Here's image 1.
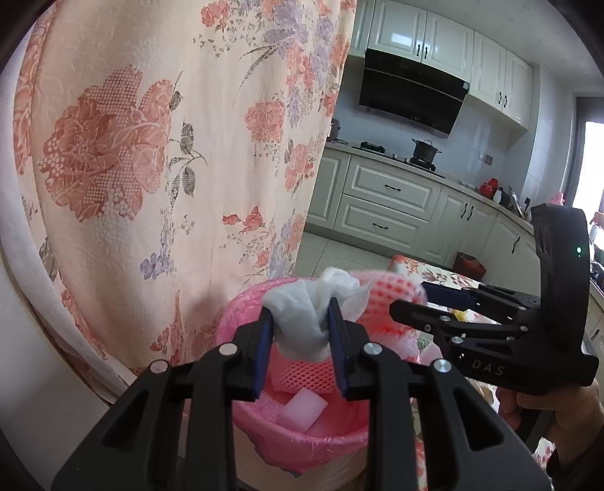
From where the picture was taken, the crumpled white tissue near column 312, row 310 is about 107 mm away.
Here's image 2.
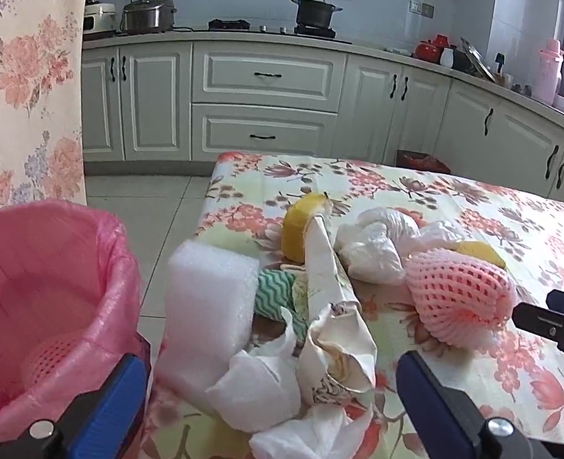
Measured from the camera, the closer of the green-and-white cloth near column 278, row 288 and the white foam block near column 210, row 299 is the white foam block.
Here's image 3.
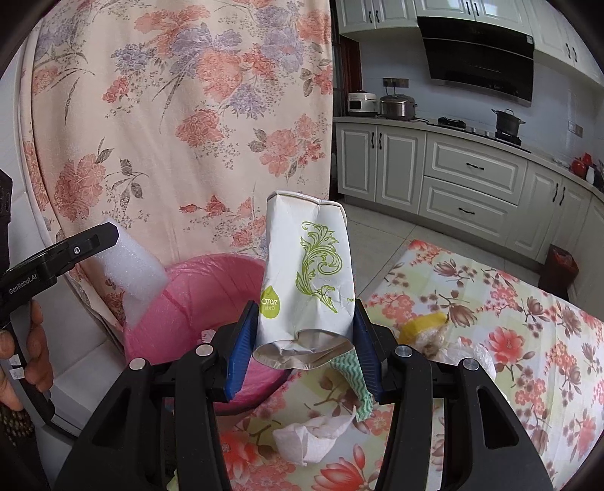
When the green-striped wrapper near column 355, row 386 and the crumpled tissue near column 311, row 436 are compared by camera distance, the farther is the green-striped wrapper.
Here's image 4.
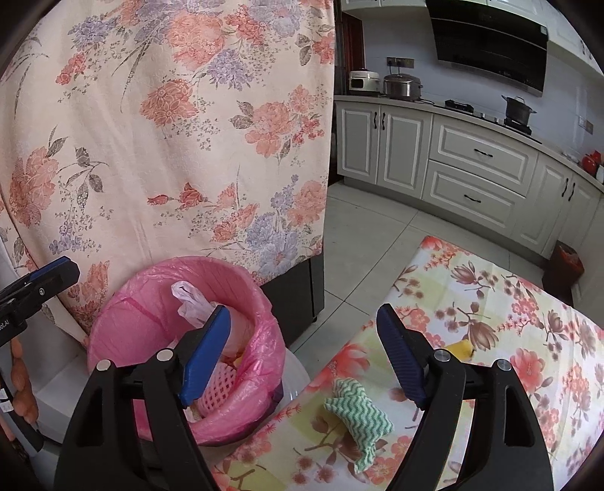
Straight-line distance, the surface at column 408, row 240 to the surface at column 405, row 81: 1114 mm.
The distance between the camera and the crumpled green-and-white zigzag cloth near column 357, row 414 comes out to 168 mm.
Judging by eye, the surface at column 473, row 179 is 1143 mm from the camera.
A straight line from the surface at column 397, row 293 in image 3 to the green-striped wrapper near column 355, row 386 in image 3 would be 187 mm long.
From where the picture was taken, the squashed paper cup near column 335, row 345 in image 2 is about 182 mm away.
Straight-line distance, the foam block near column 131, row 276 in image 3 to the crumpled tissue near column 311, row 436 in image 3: 212 mm.
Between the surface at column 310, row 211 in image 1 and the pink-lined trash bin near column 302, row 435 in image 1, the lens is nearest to the pink-lined trash bin near column 302, row 435 in image 1.
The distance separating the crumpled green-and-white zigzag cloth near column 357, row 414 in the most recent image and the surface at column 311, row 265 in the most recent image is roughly 576 mm.
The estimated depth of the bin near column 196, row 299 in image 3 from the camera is 388 mm.
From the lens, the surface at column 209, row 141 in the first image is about 214 mm away.
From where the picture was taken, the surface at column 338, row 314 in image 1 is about 102 mm away.
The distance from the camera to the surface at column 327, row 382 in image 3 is 255 mm.
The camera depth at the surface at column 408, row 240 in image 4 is 1345 mm.
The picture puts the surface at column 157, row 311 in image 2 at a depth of 1053 mm.
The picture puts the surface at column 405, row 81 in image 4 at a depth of 1188 mm.
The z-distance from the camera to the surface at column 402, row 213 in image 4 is 1576 mm.
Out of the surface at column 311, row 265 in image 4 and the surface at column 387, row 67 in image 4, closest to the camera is the surface at column 311, row 265 in image 4.
